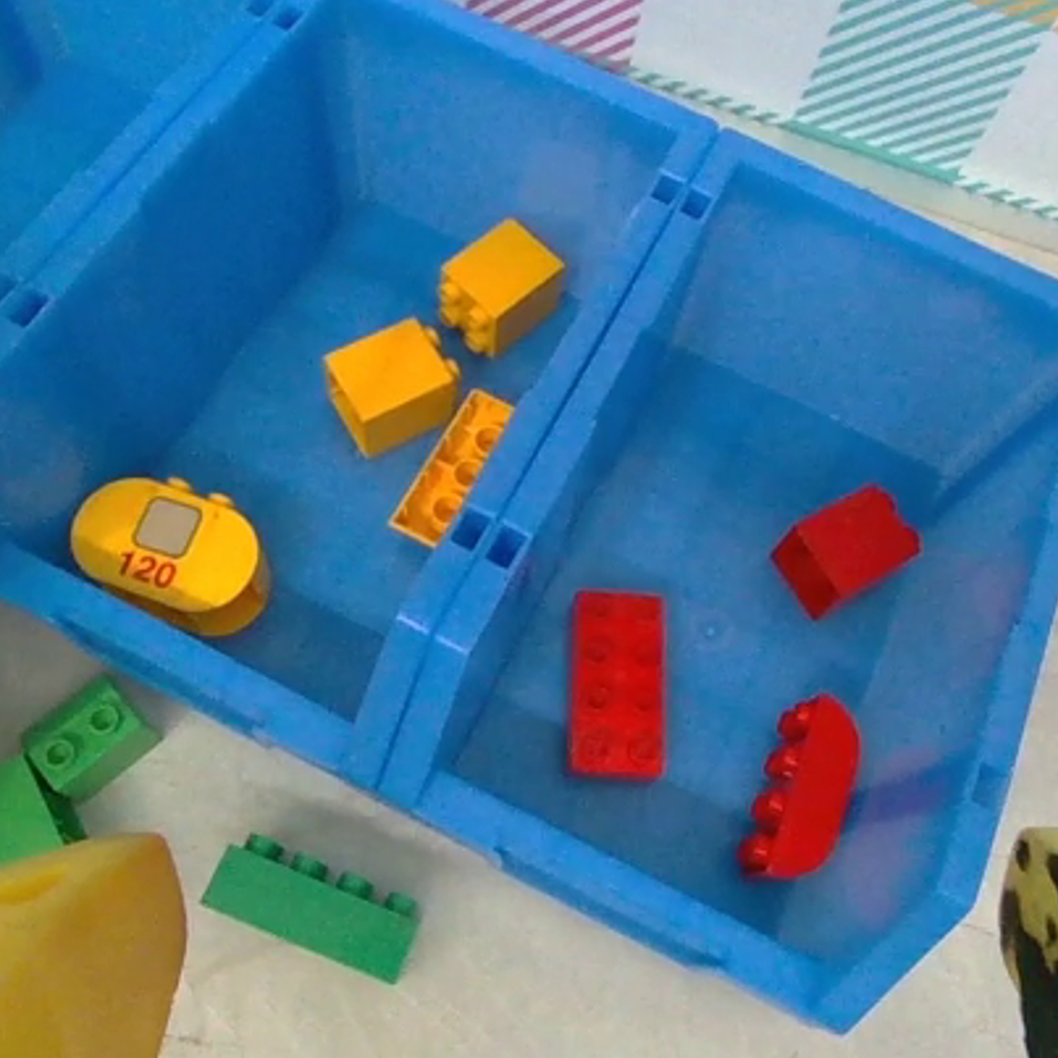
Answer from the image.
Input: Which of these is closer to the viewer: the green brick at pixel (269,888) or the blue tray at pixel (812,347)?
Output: the green brick
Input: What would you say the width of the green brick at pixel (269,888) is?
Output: roughly 21 mm
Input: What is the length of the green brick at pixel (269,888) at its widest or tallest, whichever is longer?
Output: roughly 63 mm
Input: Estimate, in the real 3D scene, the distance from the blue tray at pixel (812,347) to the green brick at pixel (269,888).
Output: roughly 271 mm
